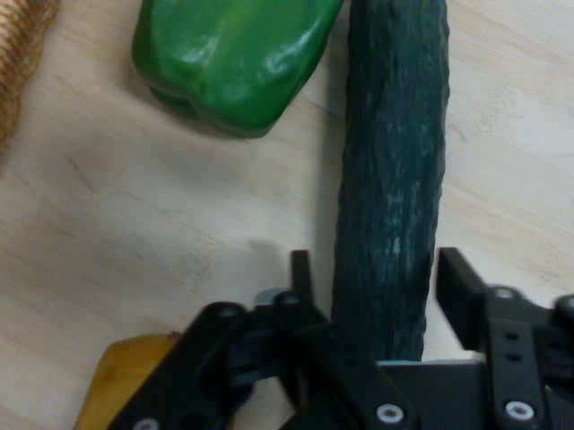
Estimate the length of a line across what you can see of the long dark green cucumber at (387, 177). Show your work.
Real size: about 3.7 cm
Edge pixels: (343, 175), (441, 181)
Apparent size = sqrt((441 - 343)^2 + (181 - 175)^2) = 98 px
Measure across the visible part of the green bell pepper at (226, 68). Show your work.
Real size: about 6.4 cm
Edge pixels: (136, 68), (315, 68)
Apparent size = 315 - 136 = 179 px
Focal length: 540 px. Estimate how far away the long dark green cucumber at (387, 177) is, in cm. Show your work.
Depth = focal length * real size / apparent size = 540 * 3.7 / 98 = 20.4 cm
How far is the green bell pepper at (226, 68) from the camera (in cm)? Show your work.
Depth = focal length * real size / apparent size = 540 * 6.4 / 179 = 19.3 cm
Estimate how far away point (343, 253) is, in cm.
20.5
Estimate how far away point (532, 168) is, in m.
0.24
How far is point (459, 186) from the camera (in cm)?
23.8
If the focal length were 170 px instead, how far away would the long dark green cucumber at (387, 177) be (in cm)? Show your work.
Depth = focal length * real size / apparent size = 170 * 3.7 / 98 = 6.4 cm
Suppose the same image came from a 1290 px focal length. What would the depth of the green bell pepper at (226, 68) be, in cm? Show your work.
Depth = focal length * real size / apparent size = 1290 * 6.4 / 179 = 46.1 cm
